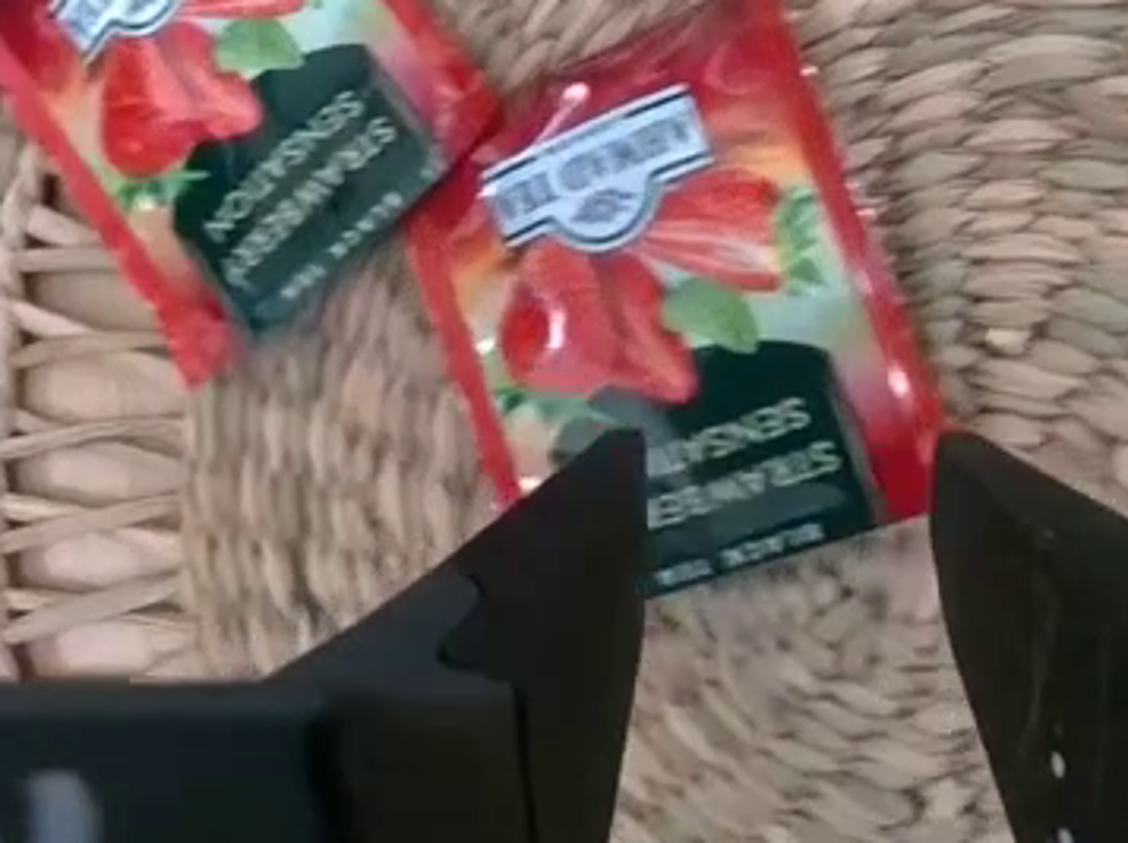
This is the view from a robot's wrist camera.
What width must the gripper clear to close on the red sachet at (x=661, y=298)? Use inches. Tell me briefly.
Answer:
About 2.5 in.
distance camera the red sachet at (x=661, y=298)
Use inches. Tell me briefly.
Answer:
5.7 in or so.
